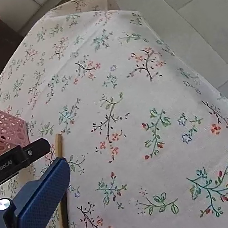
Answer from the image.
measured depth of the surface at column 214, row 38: 48.1 cm
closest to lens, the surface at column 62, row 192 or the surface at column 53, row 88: the surface at column 62, row 192
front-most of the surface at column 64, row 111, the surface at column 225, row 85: the surface at column 64, row 111
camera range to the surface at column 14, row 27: 110.9 cm
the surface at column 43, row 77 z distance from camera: 39.9 cm
